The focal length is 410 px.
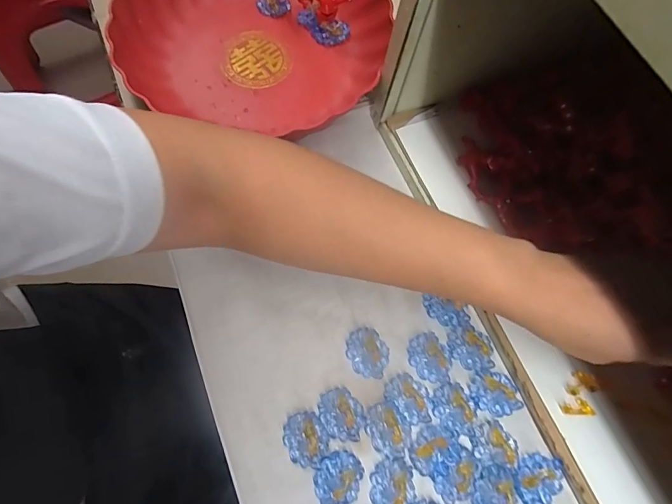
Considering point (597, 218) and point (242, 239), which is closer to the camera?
point (242, 239)

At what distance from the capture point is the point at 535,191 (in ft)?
1.096

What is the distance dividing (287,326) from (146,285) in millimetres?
225

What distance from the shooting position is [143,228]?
0.676ft

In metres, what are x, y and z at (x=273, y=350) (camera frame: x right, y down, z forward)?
(-0.049, 0.076, 0.313)

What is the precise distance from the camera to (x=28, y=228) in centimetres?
16.9

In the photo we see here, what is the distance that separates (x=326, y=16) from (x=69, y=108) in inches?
11.40

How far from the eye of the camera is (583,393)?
0.991 ft

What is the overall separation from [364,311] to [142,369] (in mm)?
199

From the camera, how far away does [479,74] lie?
0.351 meters

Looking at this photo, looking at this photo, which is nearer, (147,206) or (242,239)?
(147,206)

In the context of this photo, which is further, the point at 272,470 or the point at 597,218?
the point at 597,218

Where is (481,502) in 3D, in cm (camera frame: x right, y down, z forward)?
(9.9, 17.1, 28.5)

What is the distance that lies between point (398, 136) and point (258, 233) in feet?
0.587

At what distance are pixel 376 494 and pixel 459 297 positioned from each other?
15.3 centimetres

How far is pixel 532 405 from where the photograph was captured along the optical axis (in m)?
0.303

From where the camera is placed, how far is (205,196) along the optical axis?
0.759ft

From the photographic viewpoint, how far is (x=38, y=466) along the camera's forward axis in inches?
11.66

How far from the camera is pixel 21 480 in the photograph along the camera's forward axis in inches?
11.35

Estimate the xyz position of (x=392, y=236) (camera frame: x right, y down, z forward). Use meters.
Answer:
(0.034, -0.009, 0.249)

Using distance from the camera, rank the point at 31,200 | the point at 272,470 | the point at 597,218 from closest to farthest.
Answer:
the point at 31,200, the point at 272,470, the point at 597,218

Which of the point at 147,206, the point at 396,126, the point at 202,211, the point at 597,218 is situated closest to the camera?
the point at 147,206

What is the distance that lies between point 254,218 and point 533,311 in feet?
0.568
